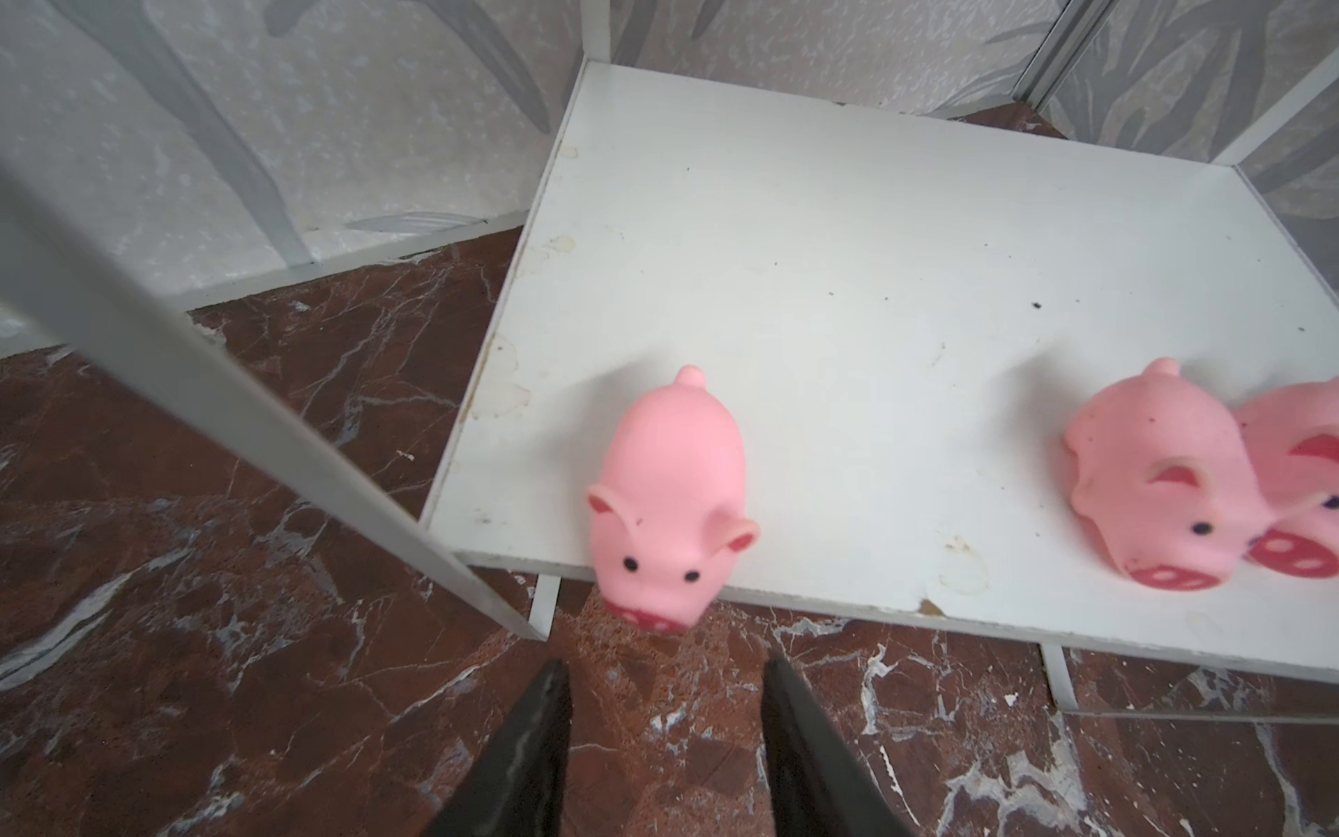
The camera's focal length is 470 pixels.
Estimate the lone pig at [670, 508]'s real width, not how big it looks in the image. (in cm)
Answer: 3.2 cm
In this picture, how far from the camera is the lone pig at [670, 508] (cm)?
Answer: 8.7 cm
